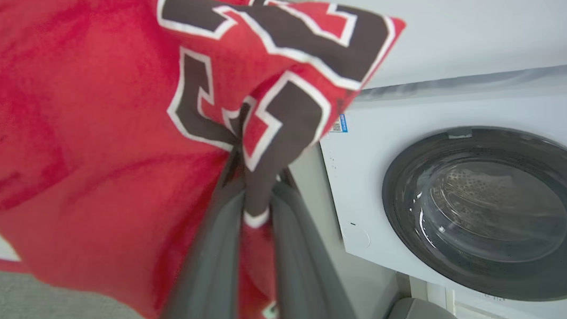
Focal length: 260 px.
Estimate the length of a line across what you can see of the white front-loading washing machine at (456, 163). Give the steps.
Actual span: about 59.2 cm
Opposite edges: (456, 78), (456, 290)
Span in pixels = 290 - 78 = 212 px
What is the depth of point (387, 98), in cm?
77.1
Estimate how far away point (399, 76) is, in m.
0.77
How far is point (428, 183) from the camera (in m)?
0.71
